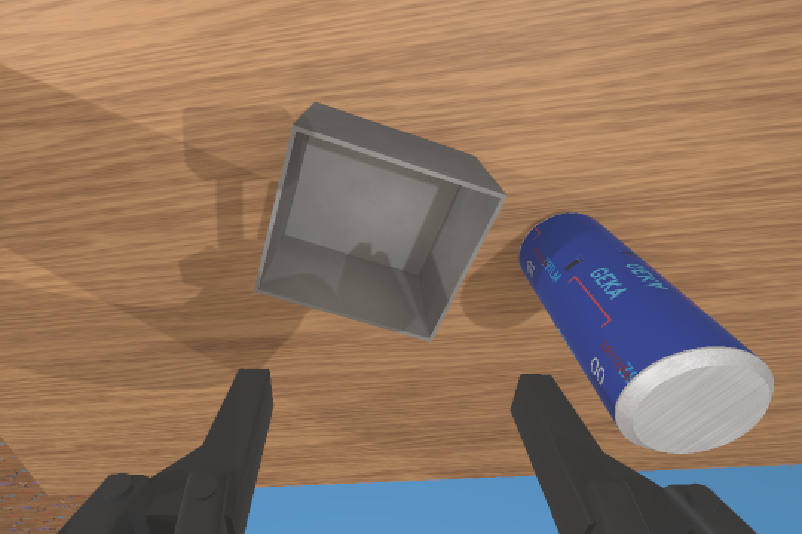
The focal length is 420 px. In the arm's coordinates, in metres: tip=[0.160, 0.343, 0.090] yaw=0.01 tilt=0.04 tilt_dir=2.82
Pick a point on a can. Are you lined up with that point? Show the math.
Can: pixel (643, 340)
Where the gripper would land: (384, 185)
Gap right in the picture ≈ 0.096 m
Gap up in the picture ≈ -0.020 m
Picture right, in the arm's axes = (cos(yaw), sin(yaw)) = (cos(0.01), sin(0.01)) = (1.000, 0.010)
Picture up, in the arm's axes = (-sin(yaw), cos(yaw)) = (-0.010, 1.000)
Move = gap right × picture right + gap up × picture up = 0.096 × (1.000, 0.010) + (-0.020) × (-0.010, 1.000) = (0.096, -0.019) m
New position = tip + move = (0.160, 0.343) + (0.096, -0.019) = (0.256, 0.324) m
Length of the move = √(0.096² + (-0.019)²) = 0.098 m
Lined up (within 0.02 m)? 0.098 ≥ 0.02, so no
